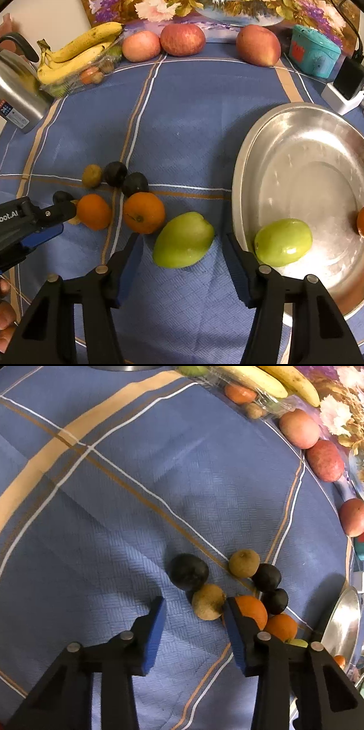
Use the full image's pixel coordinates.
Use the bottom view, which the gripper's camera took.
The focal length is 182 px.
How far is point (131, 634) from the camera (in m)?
0.075
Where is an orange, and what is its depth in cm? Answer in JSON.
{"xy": [252, 610], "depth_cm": 12.4}
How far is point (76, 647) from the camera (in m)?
0.062
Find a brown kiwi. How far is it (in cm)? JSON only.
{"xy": [207, 602], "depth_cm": 12.1}
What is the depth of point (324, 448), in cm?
20.3
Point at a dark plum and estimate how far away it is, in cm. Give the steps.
Pixel: (189, 571)
Endpoints: (170, 560), (205, 583)
Size in the image = sqrt((205 - 170)^2 + (583 - 560)^2) = 42 px
Physical size ≈ 2.8 cm
Distance = focal length * physical size / size in the image = 182 * 2.8 / 42 = 12.1 cm
